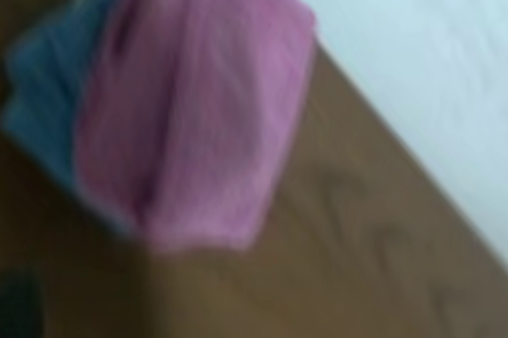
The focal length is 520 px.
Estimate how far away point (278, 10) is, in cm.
27.4
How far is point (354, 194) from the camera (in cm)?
44.7
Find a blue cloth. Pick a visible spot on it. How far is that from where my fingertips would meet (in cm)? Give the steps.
Where the fingertips would meet: at (269, 296), depth ≈ 9.5 cm
Blue cloth: at (48, 61), depth ≈ 22.6 cm
Forward = object depth - fingertip depth = 22.6 - 9.5 = 13.1 cm
Right of the fingertips ≈ -9.8 cm
Down from the fingertips ≈ -5.6 cm
Distance = √(forward² + right² + down²) = √(13.1² + (-9.8)² + (-5.6)²) = 17.3 cm
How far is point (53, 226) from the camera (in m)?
0.27
